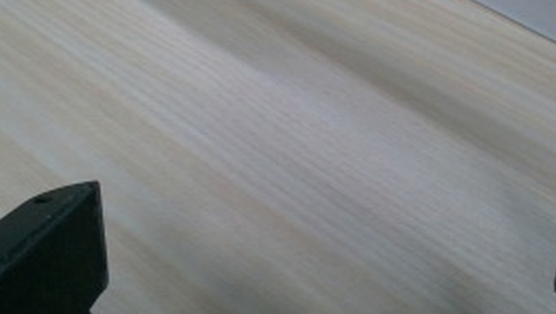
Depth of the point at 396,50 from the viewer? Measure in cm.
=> about 14.4 cm
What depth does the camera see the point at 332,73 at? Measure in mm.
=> about 142 mm
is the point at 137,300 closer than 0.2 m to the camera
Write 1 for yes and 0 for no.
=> 1
